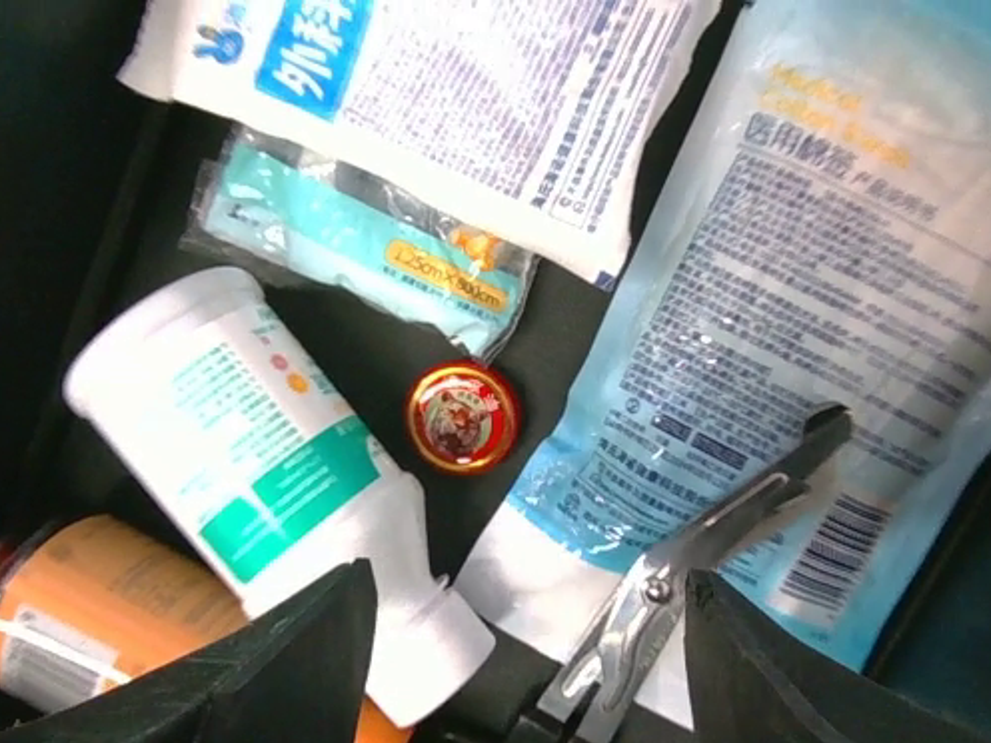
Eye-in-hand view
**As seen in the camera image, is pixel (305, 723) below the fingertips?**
Yes.

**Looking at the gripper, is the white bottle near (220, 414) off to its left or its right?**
Left.

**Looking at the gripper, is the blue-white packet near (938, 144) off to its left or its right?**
Right.

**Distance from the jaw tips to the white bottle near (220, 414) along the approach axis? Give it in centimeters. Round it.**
3 centimeters.

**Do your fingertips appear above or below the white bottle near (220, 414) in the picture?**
Below.

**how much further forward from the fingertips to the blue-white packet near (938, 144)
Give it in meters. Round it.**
0.08 meters.

